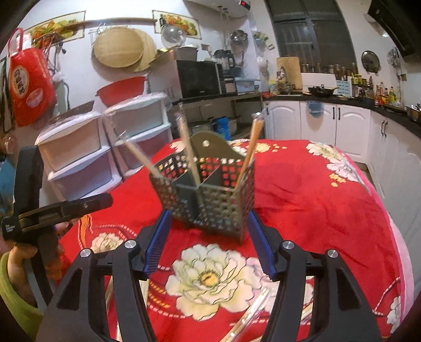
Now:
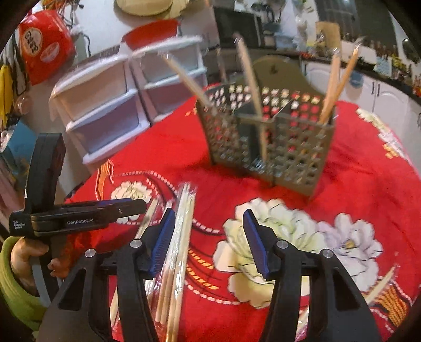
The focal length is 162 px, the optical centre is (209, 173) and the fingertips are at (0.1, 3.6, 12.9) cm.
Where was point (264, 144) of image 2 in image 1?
[200, 203]
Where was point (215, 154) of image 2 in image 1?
[168, 211]
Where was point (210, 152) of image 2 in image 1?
[164, 210]
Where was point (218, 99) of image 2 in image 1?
[167, 167]
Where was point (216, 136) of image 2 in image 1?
[166, 198]
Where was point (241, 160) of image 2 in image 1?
[186, 215]
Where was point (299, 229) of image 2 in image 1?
[231, 264]
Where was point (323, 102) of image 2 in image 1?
[242, 166]
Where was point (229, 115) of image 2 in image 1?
[171, 184]
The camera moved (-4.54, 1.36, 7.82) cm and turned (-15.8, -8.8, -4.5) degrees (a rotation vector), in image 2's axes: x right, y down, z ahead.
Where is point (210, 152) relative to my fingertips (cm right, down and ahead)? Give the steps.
Match in image 1: (164, 210)
Lens distortion: too large to triangulate
Depth by eye: about 26.4 cm
Right of the camera = (x - centre x) * depth / focal length = (210 - 209) * 26.4 / 162 = 0.2 cm
Down from the camera = (y - centre y) * depth / focal length = (152 - 173) * 26.4 / 162 = -3.4 cm
Offset = (right, down, depth) - fingertips = (0.2, -3.4, 26.4) - (0.1, 3.6, 12.9) = (0.1, -7.0, 13.5) cm
Is that point where the fingertips would close? no
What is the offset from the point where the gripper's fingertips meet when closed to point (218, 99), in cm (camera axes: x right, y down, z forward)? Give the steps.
Match in image 1: (167, 167)
Lens distortion: too large to triangulate
Depth by eye: about 23.8 cm
Right of the camera: about 1.5 cm
Down from the camera: about -11.7 cm
Offset = (right, down, depth) - fingertips = (1.5, -11.7, 23.8) - (0.1, 3.6, 12.9) = (1.4, -15.3, 10.9) cm
Is that point where the fingertips would close? no
